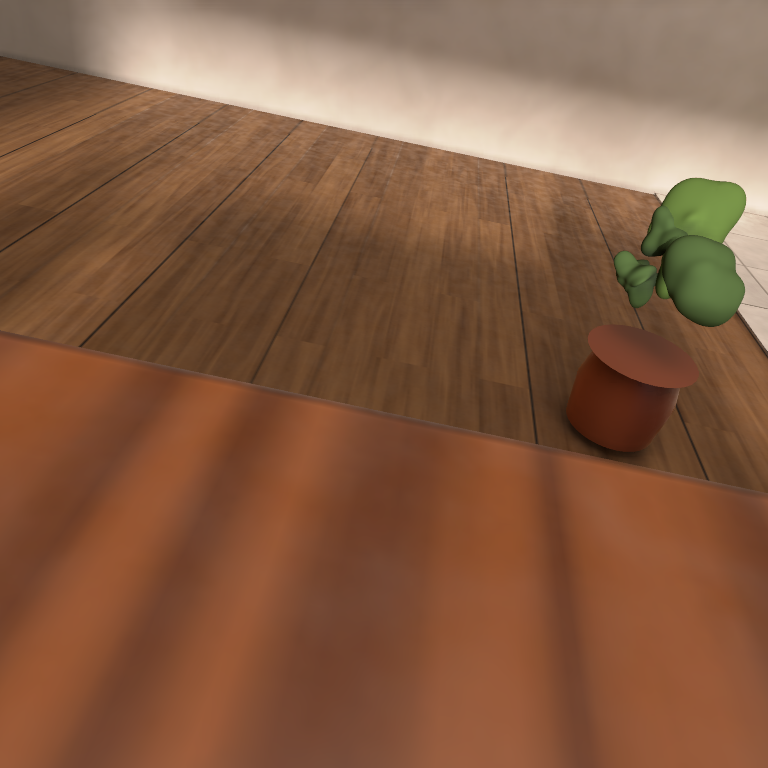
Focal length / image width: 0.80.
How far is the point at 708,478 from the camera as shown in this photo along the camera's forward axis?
1.502 meters

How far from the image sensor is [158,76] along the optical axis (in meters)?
3.374

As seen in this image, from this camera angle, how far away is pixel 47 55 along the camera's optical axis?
338.2 centimetres

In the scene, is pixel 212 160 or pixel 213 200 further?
pixel 212 160

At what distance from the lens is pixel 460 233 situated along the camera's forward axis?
97.82 inches

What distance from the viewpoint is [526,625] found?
17.5 cm

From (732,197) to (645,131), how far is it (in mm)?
2188

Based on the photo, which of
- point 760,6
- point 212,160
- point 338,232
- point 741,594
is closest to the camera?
point 741,594

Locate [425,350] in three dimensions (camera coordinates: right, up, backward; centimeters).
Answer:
(11.6, 9.4, -174.6)

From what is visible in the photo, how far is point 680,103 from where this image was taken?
10.309ft

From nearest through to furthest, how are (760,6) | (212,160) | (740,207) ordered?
(740,207)
(212,160)
(760,6)

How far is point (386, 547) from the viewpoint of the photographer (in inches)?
7.41

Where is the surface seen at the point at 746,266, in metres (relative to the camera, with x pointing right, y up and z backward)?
(1.573, 0.510, -2.706)

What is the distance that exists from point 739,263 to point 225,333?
2.278 m

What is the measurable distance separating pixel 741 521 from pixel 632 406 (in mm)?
1267

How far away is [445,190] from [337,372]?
5.237ft

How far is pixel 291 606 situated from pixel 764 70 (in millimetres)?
3753

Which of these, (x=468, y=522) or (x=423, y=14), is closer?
(x=468, y=522)

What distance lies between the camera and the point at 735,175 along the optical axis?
3305mm

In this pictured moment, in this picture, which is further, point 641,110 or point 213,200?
point 641,110

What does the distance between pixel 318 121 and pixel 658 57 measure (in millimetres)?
1742

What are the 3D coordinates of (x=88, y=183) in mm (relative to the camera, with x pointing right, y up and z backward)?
(-1072, 728, -2263)

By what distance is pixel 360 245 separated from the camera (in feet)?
7.326
